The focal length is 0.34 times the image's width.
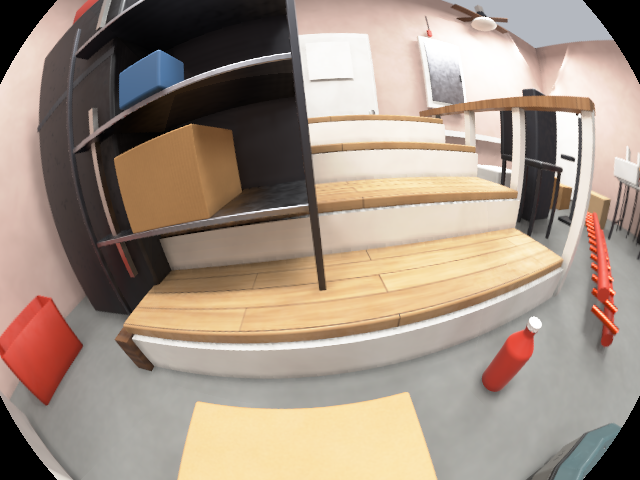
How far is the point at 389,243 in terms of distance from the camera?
0.887 meters

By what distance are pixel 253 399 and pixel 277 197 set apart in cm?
66.8

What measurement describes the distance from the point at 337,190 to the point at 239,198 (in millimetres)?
446

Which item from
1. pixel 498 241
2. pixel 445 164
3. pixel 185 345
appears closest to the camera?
pixel 185 345

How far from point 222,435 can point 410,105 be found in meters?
3.188

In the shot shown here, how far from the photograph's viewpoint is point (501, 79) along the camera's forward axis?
192.2cm

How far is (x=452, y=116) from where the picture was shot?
2.278 meters

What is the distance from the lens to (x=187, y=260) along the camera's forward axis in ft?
2.831

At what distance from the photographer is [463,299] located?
53.7 centimetres

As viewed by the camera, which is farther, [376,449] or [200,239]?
[200,239]

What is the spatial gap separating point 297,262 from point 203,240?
1.378 feet

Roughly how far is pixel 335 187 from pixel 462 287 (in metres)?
0.734

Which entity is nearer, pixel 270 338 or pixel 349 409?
pixel 349 409

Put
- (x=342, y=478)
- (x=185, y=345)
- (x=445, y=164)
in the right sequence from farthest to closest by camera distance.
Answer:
(x=445, y=164) > (x=185, y=345) > (x=342, y=478)

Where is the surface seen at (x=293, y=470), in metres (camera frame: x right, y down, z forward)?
(-0.040, 0.351, 0.188)

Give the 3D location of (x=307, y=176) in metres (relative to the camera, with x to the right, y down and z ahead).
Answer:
(-0.031, -0.160, 0.524)

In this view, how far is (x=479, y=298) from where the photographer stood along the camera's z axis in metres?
0.541

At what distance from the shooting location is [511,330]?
57.0cm

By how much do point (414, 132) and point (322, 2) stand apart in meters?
2.345

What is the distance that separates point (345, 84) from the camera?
1.962m

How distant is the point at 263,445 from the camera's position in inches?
8.98

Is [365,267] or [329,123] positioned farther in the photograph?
[329,123]

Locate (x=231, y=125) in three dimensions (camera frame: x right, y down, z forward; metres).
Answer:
(-0.408, -0.528, 0.833)
